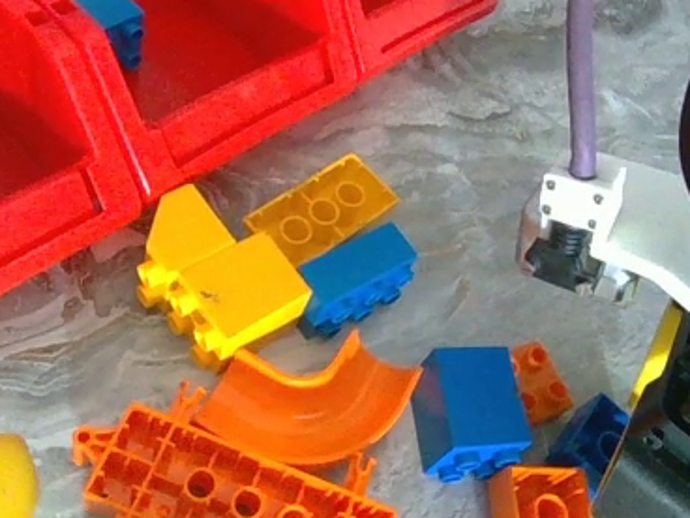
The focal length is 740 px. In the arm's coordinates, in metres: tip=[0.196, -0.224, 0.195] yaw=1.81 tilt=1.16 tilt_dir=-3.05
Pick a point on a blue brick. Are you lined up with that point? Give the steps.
Blue brick: pixel (467, 411)
Spot straight below the gripper: below the image
Error right in the image: about 0.074 m
Error up in the image: about 0.078 m
Image right, in the arm's axes = (cos(yaw), sin(yaw)) = (cos(1.81), sin(1.81)) = (-0.237, 0.972)
Image up, in the arm's axes = (-sin(yaw), cos(yaw)) = (-0.972, -0.237)
Move = error right * image right + error up * image up = 0.074 * (-0.237, 0.972) + 0.078 * (-0.972, -0.237) = (-0.093, 0.053) m
Goal = tip + move = (0.196, -0.224) + (-0.093, 0.053) = (0.103, -0.171) m
Distance to move = sqrt((-0.093)^2 + 0.053^2) = 0.107 m
Lined up (within 0.02 m)? 0.107 >= 0.02, so no
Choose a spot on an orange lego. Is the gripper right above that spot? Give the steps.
Orange lego: pixel (542, 393)
Spot straight below the gripper: below the image
Error right in the image: about 0.119 m
Error up in the image: about 0.101 m
Image right, in the arm's axes = (cos(yaw), sin(yaw)) = (cos(1.81), sin(1.81)) = (-0.237, 0.972)
Image up, in the arm's axes = (-sin(yaw), cos(yaw)) = (-0.972, -0.237)
Move = error right * image right + error up * image up = 0.119 * (-0.237, 0.972) + 0.101 * (-0.972, -0.237) = (-0.126, 0.092) m
Goal = tip + move = (0.196, -0.224) + (-0.126, 0.092) = (0.070, -0.132) m
Distance to move = sqrt((-0.126)^2 + 0.092^2) = 0.156 m
Lined up (within 0.02 m)? 0.156 >= 0.02, so no
